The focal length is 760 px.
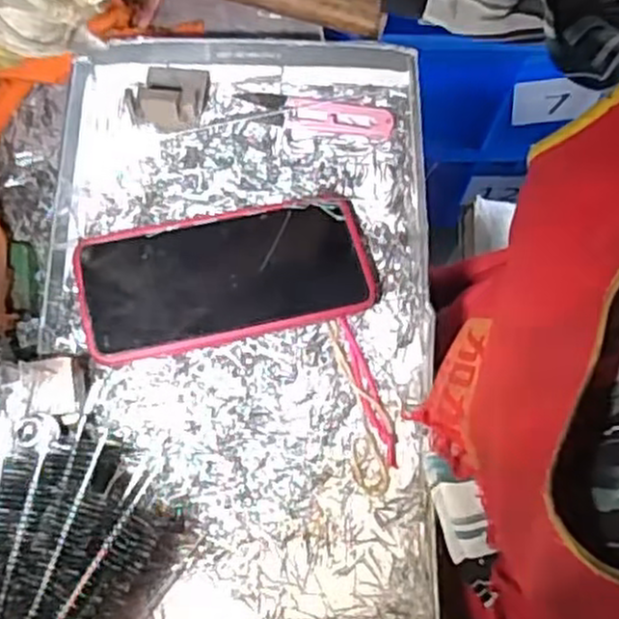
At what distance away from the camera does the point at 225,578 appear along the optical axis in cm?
39.9

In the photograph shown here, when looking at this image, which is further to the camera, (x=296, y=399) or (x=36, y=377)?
(x=296, y=399)

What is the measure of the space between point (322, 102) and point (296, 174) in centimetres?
5.4

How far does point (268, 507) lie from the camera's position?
41.0 cm

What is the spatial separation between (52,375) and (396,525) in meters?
0.20

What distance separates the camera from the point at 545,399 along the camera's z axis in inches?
11.82

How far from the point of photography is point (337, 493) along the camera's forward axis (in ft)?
1.36

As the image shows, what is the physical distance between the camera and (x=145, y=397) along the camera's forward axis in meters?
0.41

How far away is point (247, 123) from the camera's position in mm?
481

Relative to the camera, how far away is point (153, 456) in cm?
40.7

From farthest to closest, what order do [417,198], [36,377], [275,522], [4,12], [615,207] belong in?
[417,198]
[275,522]
[36,377]
[4,12]
[615,207]

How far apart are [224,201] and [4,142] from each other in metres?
0.15

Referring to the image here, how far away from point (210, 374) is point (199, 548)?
0.09 metres

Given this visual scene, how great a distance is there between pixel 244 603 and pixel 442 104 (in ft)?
2.18

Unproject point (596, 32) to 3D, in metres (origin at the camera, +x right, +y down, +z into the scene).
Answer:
(0.144, -0.139, 0.373)

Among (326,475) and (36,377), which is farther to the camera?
(326,475)

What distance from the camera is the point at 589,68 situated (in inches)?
14.92

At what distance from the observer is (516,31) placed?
1.282ft

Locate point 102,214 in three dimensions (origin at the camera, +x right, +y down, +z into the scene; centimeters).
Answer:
(-12.5, -5.7, 46.0)

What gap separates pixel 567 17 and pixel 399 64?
5.36 inches

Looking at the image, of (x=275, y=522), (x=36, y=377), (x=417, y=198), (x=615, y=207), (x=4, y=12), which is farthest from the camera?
(x=417, y=198)

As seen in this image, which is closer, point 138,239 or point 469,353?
point 469,353

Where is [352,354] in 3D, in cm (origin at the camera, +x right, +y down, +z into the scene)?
(2.5, 2.6, 43.7)
